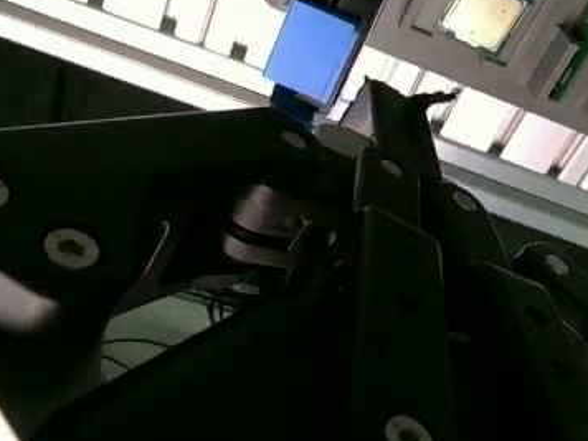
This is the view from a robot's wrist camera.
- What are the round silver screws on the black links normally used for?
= They fasten mechanical parts together.
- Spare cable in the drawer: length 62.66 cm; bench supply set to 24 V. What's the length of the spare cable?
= 62.66 cm
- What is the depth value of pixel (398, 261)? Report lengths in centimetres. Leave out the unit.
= 9.0
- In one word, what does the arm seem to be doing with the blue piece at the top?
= Gripping
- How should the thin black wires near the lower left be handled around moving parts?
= Keep them clear of the moving linkages so they don't get pinched or snagged.
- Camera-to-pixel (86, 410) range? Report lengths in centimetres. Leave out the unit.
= 6.3
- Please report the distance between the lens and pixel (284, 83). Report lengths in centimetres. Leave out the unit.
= 19.7
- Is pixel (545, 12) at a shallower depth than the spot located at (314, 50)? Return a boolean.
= False
